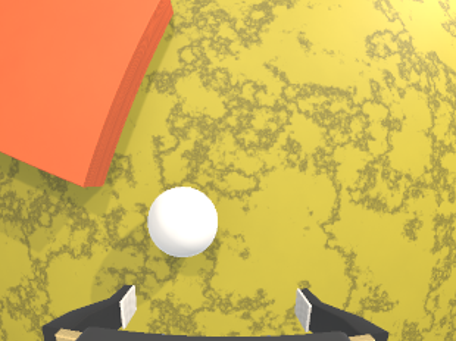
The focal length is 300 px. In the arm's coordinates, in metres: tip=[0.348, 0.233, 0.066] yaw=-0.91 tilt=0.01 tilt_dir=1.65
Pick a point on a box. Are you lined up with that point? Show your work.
Box: at (58, 69)
Spot straight below the gripper: (218, 252)
Gap right in the image ~ -0.142 m
Gap up in the image ~ 0.157 m
Image right, in the arm's axes = (cos(yaw), sin(yaw)) = (cos(-0.91), sin(-0.91)) = (0.614, -0.790)
Image up, in the arm's axes = (-sin(yaw), cos(yaw)) = (0.790, 0.614)
Move = gap right * image right + gap up * image up = -0.142 * (0.614, -0.790) + 0.157 * (0.790, 0.614) = (0.037, 0.209) m
New position = tip + move = (0.348, 0.233) + (0.037, 0.209) = (0.385, 0.442) m
Distance to move = sqrt(0.037**2 + 0.209**2) = 0.212 m
Lined up (within 0.02 m)? 0.212 >= 0.02, so no
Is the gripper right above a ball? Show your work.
Ball: at (183, 222)
Spot straight below the gripper: (218, 252)
Gap right in the image ~ -0.026 m
Gap up in the image ~ 0.034 m
Image right, in the arm's axes = (cos(yaw), sin(yaw)) = (cos(-0.91), sin(-0.91)) = (0.614, -0.790)
Image up, in the arm's axes = (-sin(yaw), cos(yaw)) = (0.790, 0.614)
Move = gap right * image right + gap up * image up = -0.026 * (0.614, -0.790) + 0.034 * (0.790, 0.614) = (0.011, 0.041) m
New position = tip + move = (0.348, 0.233) + (0.011, 0.041) = (0.359, 0.274) m
Distance to move = sqrt(0.011**2 + 0.041**2) = 0.042 m
Lined up (within 0.02 m)? 0.042 >= 0.02, so no
